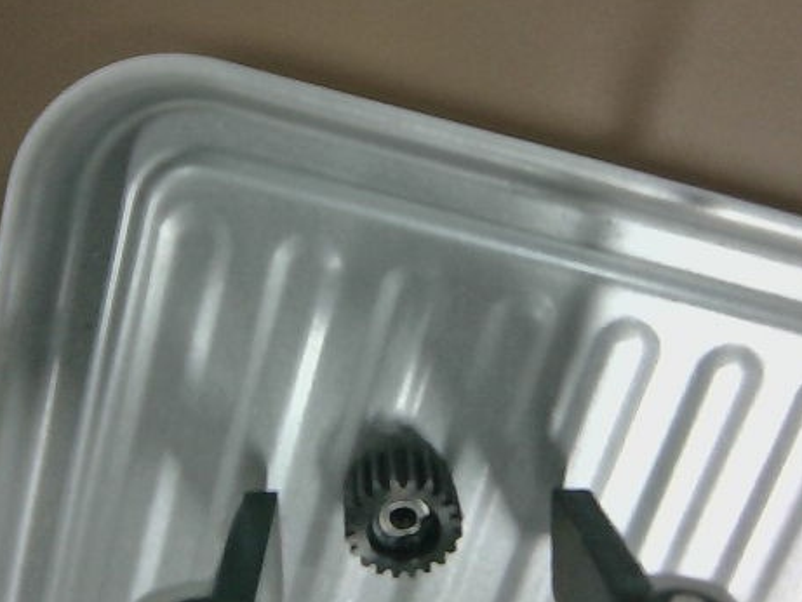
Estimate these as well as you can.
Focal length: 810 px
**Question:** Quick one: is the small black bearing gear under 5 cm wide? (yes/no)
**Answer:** Yes

